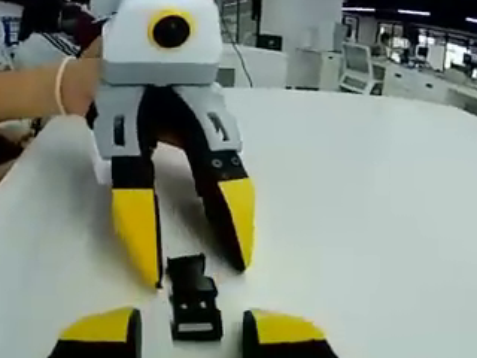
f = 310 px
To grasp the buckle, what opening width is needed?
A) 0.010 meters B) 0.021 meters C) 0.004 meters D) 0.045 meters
B
